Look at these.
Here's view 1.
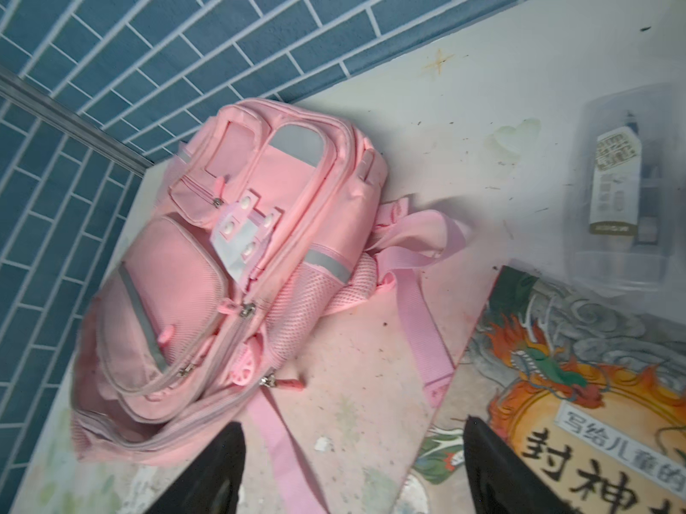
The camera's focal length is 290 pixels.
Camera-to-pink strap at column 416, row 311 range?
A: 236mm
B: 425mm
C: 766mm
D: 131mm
A: 236mm
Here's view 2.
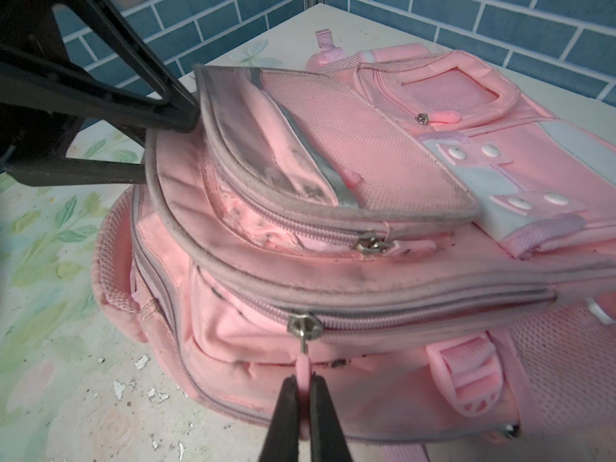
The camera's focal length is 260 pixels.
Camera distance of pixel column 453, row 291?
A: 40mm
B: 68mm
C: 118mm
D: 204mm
C: 118mm
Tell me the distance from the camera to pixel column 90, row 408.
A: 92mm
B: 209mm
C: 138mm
B: 209mm
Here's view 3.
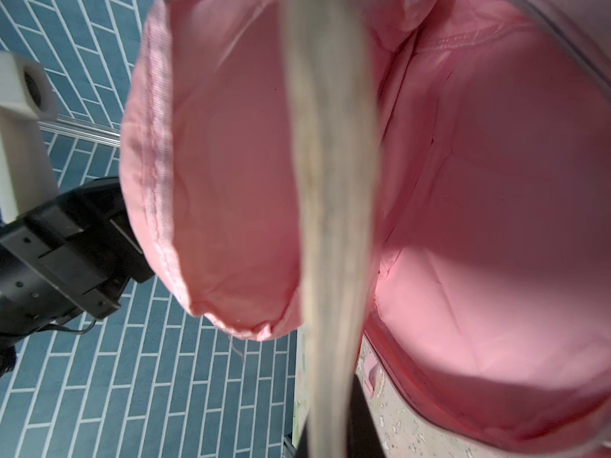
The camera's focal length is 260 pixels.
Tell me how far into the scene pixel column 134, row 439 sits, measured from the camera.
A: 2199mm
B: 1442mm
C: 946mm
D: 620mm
D: 620mm
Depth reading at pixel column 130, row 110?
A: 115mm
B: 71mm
A: 115mm
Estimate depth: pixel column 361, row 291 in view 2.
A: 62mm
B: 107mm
B: 107mm
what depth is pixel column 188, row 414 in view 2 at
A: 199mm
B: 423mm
A: 199mm
